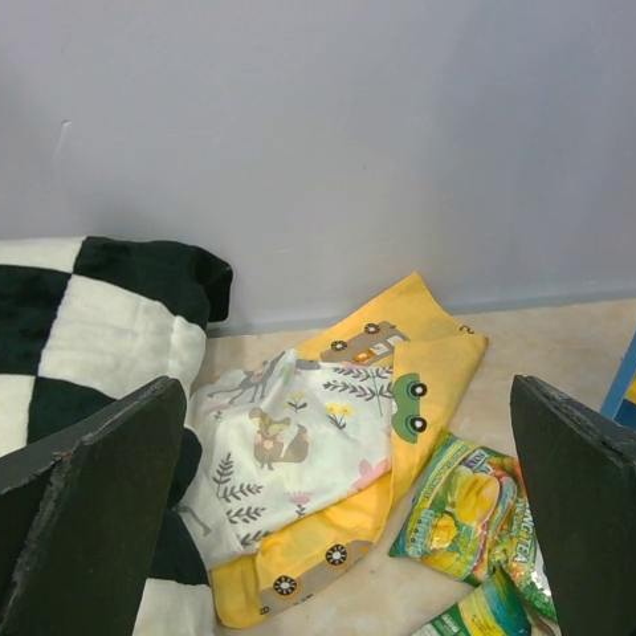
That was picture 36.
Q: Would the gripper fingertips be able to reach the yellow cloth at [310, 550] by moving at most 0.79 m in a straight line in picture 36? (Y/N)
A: Y
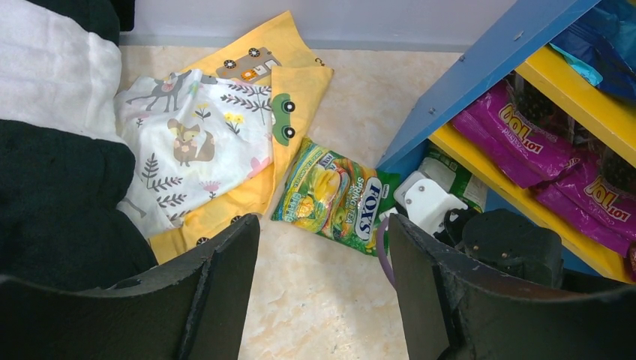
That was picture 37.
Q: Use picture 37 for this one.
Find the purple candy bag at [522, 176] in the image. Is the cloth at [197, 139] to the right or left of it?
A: left
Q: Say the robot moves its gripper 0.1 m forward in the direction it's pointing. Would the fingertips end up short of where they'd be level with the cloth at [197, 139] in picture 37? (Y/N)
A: Y
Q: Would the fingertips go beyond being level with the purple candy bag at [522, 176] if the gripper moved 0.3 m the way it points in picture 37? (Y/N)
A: Y
